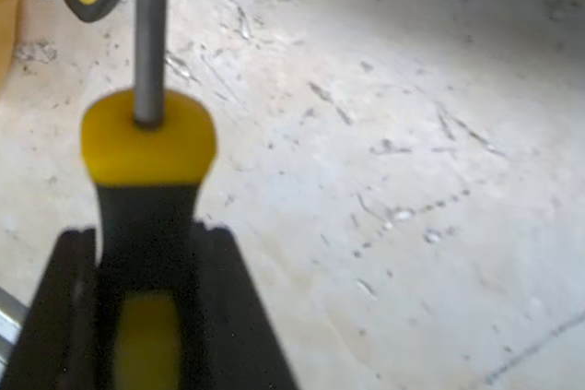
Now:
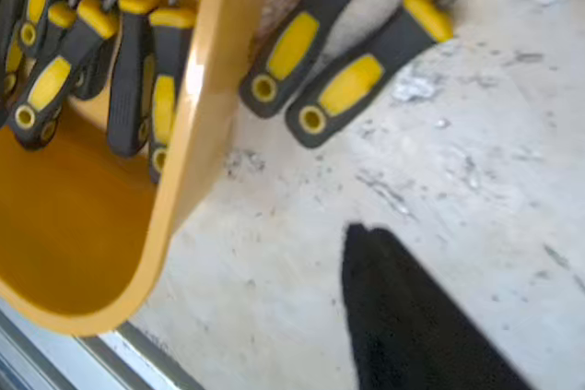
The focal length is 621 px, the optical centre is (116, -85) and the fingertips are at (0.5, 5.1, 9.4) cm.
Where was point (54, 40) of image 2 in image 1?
out of view
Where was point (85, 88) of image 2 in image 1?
out of view
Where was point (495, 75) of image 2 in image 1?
out of view
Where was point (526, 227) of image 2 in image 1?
[293, 68]
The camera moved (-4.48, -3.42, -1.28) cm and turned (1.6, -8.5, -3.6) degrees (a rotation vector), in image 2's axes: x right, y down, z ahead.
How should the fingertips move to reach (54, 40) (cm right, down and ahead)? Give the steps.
Match in image 1: out of view, so can't triangulate
Depth by eye ≈ 24.9 cm
Right of the camera ≈ -2.5 cm
Down from the camera ≈ 4.7 cm
From the fingertips = (right, down, depth) - fingertips = (-2.5, 4.7, 24.9) - (0.5, 5.1, 9.4) = (-3.0, -0.4, 15.5) cm
Is that point where the fingertips would close? no
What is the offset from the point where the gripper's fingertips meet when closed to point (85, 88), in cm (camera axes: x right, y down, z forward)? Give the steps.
Match in image 1: out of view, so can't triangulate
Depth by eye ≈ 24.9 cm
Right of the camera ≈ -1.2 cm
Down from the camera ≈ 6.5 cm
From the fingertips = (right, down, depth) - fingertips = (-1.2, 6.5, 24.9) - (0.5, 5.1, 9.4) = (-1.7, 1.4, 15.5) cm
Is that point where the fingertips would close? no
